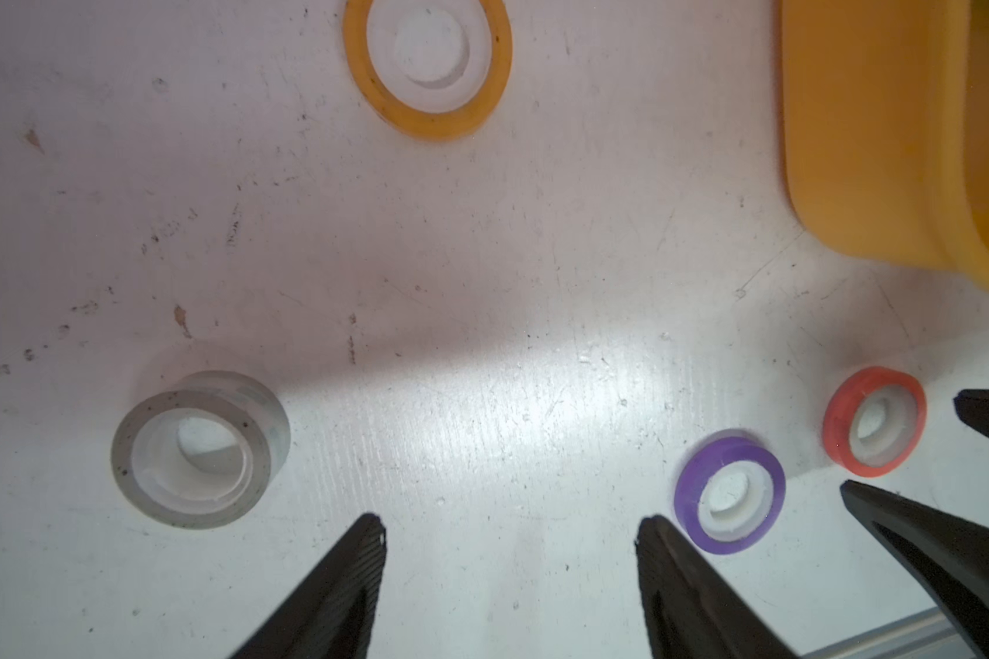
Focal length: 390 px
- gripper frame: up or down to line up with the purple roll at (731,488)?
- Move the gripper down.
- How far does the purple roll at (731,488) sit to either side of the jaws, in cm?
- About 10.8 cm right, I think.
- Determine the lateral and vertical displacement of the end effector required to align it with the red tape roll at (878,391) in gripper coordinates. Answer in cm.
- Go 17.4 cm right and 2.4 cm down.
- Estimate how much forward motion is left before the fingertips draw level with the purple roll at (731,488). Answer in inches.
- Around 2.8 in forward.
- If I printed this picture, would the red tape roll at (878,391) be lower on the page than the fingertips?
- No.
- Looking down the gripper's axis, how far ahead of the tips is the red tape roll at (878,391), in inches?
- 3.4 in along the approach axis.
